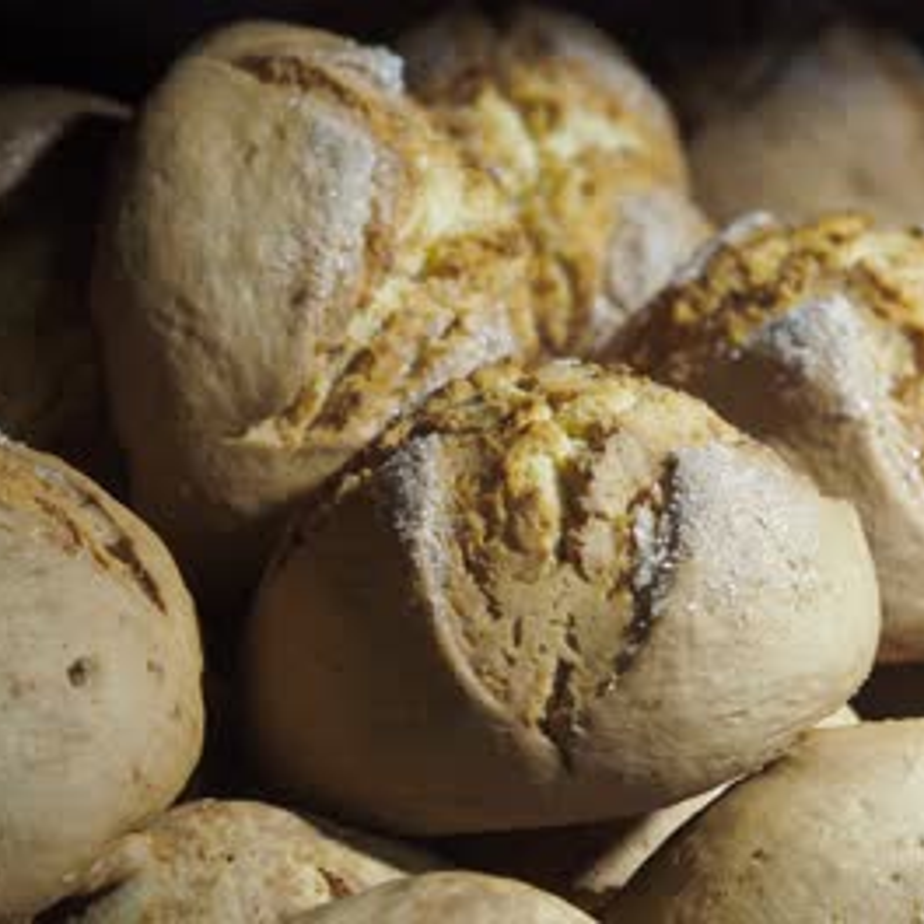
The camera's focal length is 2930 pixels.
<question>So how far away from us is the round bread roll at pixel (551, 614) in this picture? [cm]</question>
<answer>Somewhere near 48.2 centimeters.</answer>
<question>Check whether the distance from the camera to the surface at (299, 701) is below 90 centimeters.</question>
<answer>Yes.</answer>
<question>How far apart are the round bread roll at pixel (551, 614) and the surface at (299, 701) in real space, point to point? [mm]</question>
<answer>Around 48 millimeters.</answer>
